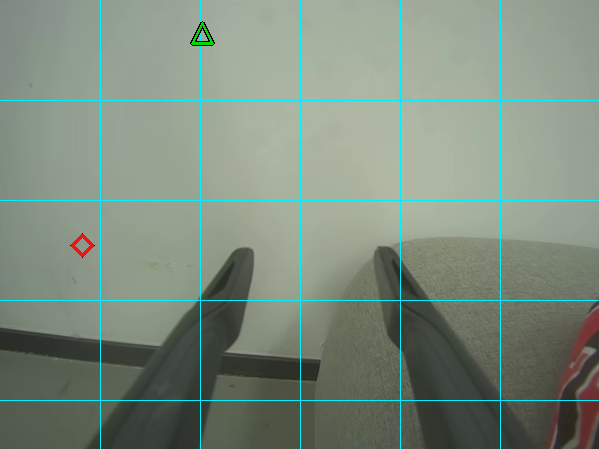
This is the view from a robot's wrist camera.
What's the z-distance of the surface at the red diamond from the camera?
About 41.8 centimeters
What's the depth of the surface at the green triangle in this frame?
About 29.9 centimeters
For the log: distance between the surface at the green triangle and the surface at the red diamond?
About 30.5 centimeters
